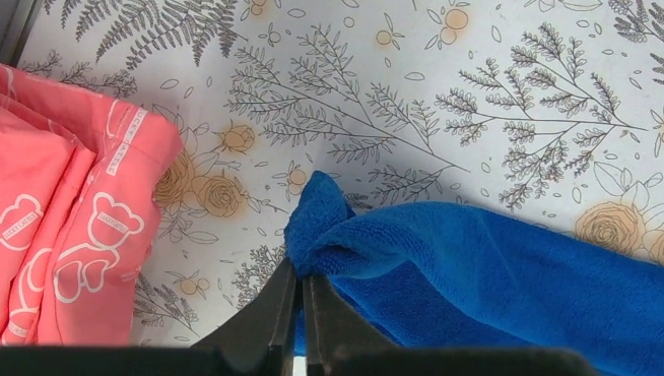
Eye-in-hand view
Depth estimate for the spot at 611,305, please. Measure in cm. Answer: 27.2 centimetres
Is the spot at 380,257 nearer to the point the photo was taken from than the spot at 284,318? True or false? Answer: false
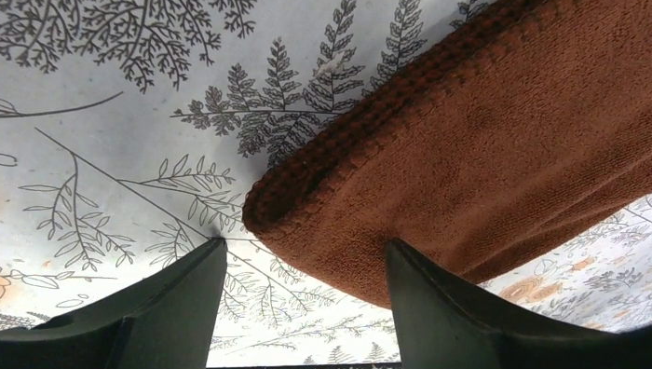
Depth estimate for the spot at 300,53, please. Measure in cm. Answer: 10.3 centimetres
Is the spot at 381,290 nearer to the point the photo was taken from than the spot at 20,42? True or false? Answer: false
